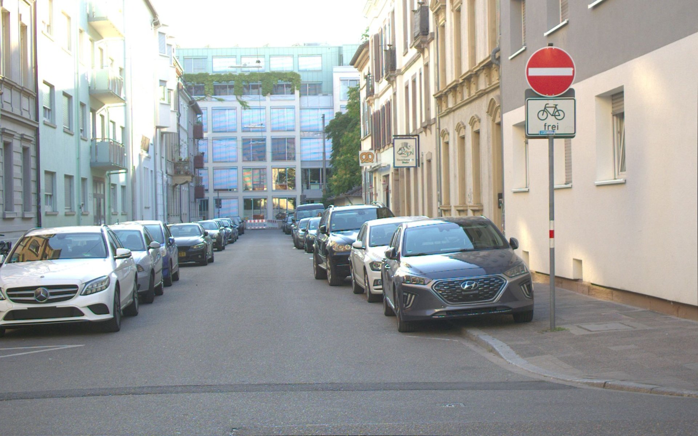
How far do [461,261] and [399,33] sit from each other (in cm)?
3807

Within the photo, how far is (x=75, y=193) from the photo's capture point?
41.2 metres

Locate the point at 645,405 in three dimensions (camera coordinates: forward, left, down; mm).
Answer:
(9853, -2361, 1511)

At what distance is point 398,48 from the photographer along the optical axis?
53035 mm

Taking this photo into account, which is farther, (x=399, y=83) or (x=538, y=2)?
(x=399, y=83)

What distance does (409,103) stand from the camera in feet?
158

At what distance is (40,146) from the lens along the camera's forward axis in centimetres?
3584

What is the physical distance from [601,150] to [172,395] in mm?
10649

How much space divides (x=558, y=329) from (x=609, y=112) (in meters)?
4.95

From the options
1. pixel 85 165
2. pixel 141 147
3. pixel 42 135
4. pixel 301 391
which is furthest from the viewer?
pixel 141 147

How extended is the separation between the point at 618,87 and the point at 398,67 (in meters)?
31.2

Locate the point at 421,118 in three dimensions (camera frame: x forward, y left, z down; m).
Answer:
(45.24, -2.70, -3.43)

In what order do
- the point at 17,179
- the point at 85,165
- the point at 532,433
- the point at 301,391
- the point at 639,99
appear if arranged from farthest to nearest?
the point at 85,165 > the point at 17,179 > the point at 639,99 > the point at 301,391 > the point at 532,433

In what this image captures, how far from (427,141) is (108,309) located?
89.0ft

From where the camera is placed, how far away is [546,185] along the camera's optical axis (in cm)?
2347

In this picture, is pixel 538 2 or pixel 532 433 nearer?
pixel 532 433

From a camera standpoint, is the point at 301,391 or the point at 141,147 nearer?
the point at 301,391

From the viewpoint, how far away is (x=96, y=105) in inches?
1850

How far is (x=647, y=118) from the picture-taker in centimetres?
1697

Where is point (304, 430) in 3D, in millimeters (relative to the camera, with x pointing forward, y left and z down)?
(8778, 298, 1519)

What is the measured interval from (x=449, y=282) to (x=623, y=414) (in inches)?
250

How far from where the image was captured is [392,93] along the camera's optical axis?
5649 cm

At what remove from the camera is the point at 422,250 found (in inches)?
663
